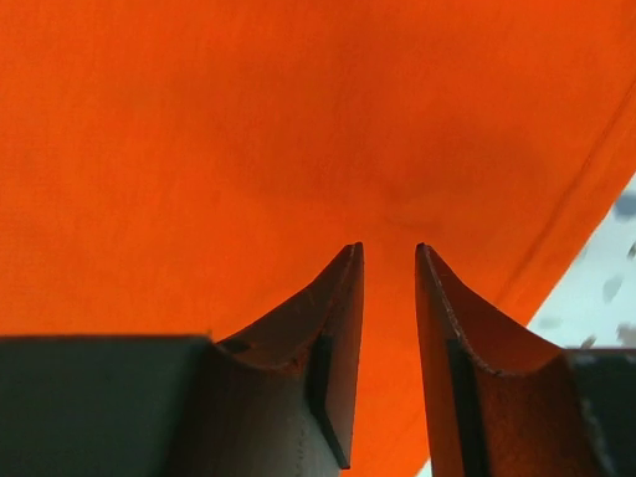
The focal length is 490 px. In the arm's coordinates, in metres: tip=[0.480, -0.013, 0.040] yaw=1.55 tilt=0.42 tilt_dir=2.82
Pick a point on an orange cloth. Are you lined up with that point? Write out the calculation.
Orange cloth: pixel (240, 85)
Going straight down, the gripper lands at: (379, 218)
Gap right in the picture ≈ -0.041 m
Gap up in the picture ≈ 0.048 m
Picture right, in the arm's axes = (cos(yaw), sin(yaw)) = (cos(1.55), sin(1.55)) = (0.021, 1.000)
Picture up, in the arm's axes = (-sin(yaw), cos(yaw)) = (-1.000, 0.021)
Move = gap right × picture right + gap up × picture up = -0.041 × (0.021, 1.000) + 0.048 × (-1.000, 0.021) = (-0.049, -0.040) m
Target = tip + move = (0.480, -0.013) + (-0.049, -0.040) = (0.431, -0.053) m
Length of the move = √((-0.049)² + (-0.040)²) = 0.063 m
Lined up (within 0.02 m)? 0.063 ≥ 0.02, so no
